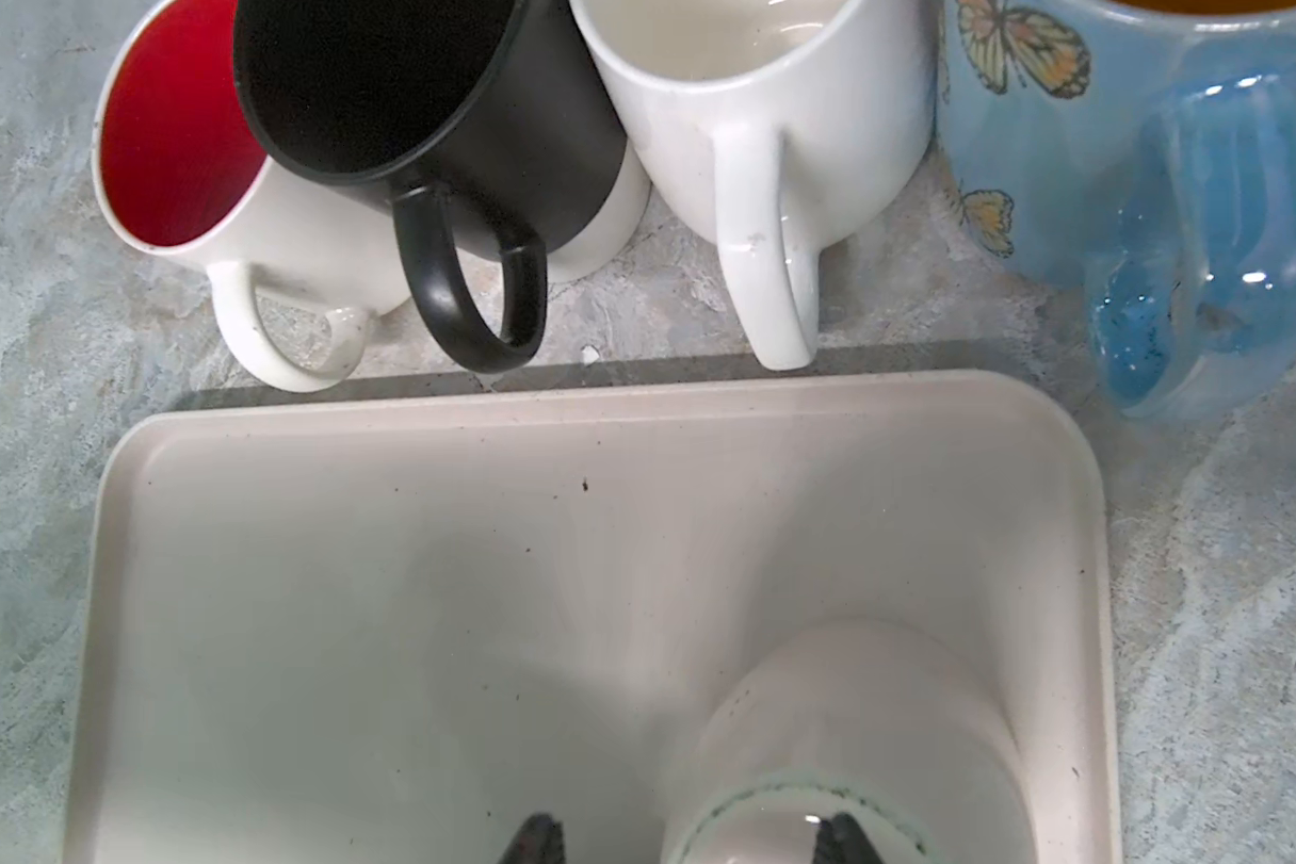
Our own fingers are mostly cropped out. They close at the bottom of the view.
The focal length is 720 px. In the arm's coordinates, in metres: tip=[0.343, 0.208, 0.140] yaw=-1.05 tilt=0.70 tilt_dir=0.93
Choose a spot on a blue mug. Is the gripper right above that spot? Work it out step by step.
Blue mug: pixel (1128, 127)
Where the gripper would land: (727, 796)
Offset right in the image ≈ 0.071 m
Offset up in the image ≈ 0.105 m
Image right, in the arm's axes = (cos(yaw), sin(yaw)) = (cos(-1.05), sin(-1.05)) = (0.498, -0.867)
Image up, in the arm's axes = (-sin(yaw), cos(yaw)) = (0.867, 0.498)
Move = offset right × image right + offset up × image up = 0.071 × (0.498, -0.867) + 0.105 × (0.867, 0.498) = (0.126, -0.009) m
Target = tip + move = (0.343, 0.208) + (0.126, -0.009) = (0.469, 0.199) m
Distance to move = √(0.126² + (-0.009)²) = 0.126 m
Lined up (within 0.02 m)? 0.126 ≥ 0.02, so no
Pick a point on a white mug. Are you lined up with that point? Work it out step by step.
White mug: pixel (758, 176)
Where the gripper would land: (727, 796)
Offset right in the image ≈ 0.002 m
Offset up in the image ≈ 0.118 m
Image right, in the arm's axes = (cos(yaw), sin(yaw)) = (cos(-1.05), sin(-1.05)) = (0.498, -0.867)
Image up, in the arm's axes = (-sin(yaw), cos(yaw)) = (0.867, 0.498)
Move = offset right × image right + offset up × image up = 0.002 × (0.498, -0.867) + 0.118 × (0.867, 0.498) = (0.103, 0.057) m
Target = tip + move = (0.343, 0.208) + (0.103, 0.057) = (0.446, 0.265) m
Distance to move = √(0.103² + 0.057²) = 0.118 m
Lined up (within 0.02 m)? 0.118 ≥ 0.02, so no
